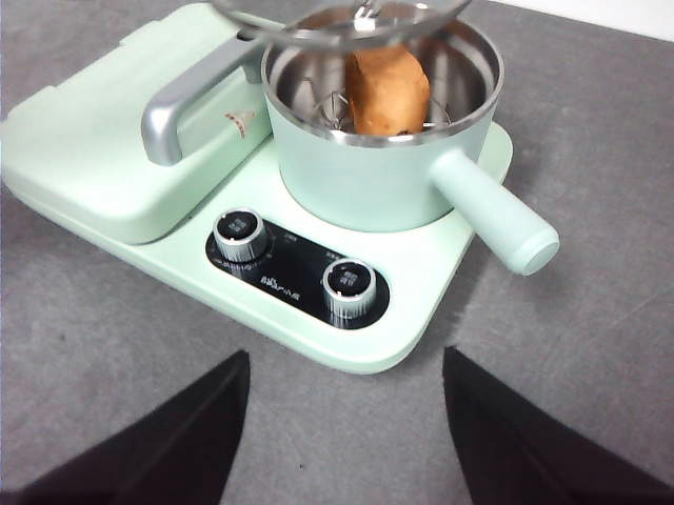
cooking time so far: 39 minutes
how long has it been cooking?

39 minutes

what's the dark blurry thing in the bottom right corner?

it's one of the gripper's fingers.

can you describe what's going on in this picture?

a mint green cooking appliance sits on a dark grey surface, with a covered section on the left and a pot on the right. the pot has a lumpy orange-brown thing inside, and a lid is being held or hovering just above it. two dark gripper fingers show at the bottom of the view.

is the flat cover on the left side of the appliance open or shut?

it's shut, lying flat over the left side.

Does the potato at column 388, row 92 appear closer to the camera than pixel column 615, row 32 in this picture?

yes

